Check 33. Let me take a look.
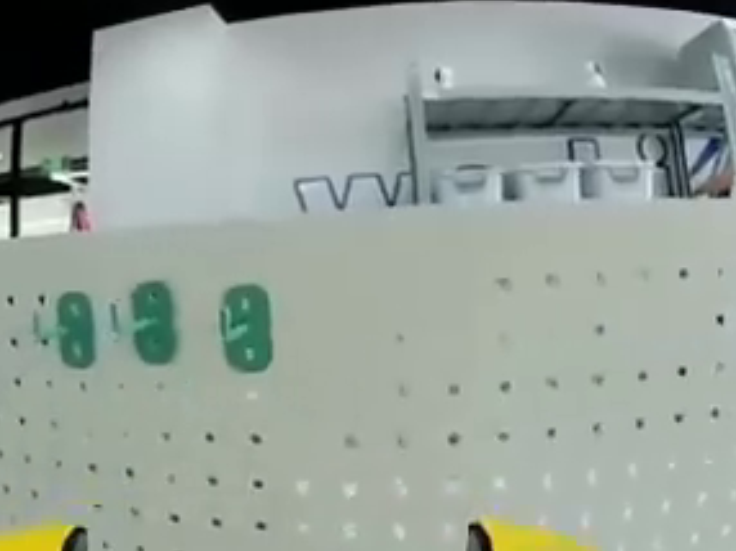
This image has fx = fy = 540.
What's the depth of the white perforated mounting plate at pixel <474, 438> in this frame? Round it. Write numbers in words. twenty-six centimetres
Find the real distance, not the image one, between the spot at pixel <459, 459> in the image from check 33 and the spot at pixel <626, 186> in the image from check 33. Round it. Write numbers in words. two hundred eleven centimetres
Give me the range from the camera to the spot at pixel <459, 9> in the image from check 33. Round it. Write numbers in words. two hundred seventy centimetres
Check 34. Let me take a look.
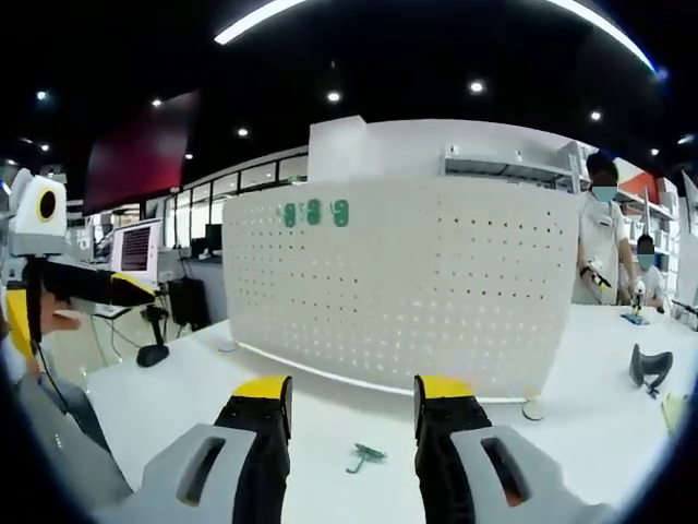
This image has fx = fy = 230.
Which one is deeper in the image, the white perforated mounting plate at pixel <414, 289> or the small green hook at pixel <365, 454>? the white perforated mounting plate
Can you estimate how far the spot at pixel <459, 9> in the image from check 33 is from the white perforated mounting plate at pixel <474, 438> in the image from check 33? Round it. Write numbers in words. two hundred ninety-two centimetres
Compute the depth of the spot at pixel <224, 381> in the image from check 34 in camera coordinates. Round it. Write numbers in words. thirty-seven centimetres
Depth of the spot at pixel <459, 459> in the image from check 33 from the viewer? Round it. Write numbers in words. twenty-seven centimetres
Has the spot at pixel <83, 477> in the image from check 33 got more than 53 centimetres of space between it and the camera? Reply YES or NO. NO
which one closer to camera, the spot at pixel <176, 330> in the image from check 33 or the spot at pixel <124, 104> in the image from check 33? the spot at pixel <176, 330> in the image from check 33
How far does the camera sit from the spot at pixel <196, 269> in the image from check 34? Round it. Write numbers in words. two hundred twenty centimetres
